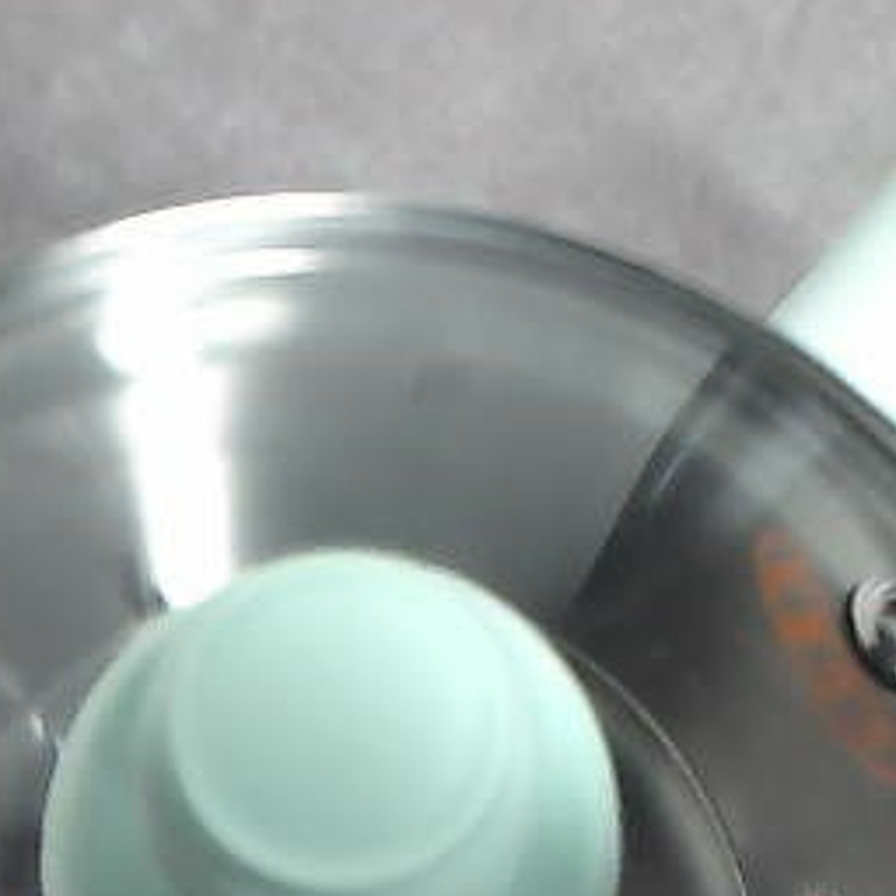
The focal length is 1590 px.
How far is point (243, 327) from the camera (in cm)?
18.8
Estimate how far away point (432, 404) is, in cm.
19.3
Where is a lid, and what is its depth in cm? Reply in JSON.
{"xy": [806, 537], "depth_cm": 18.0}
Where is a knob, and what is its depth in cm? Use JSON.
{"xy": [334, 834], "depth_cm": 11.5}
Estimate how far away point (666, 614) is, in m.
0.187
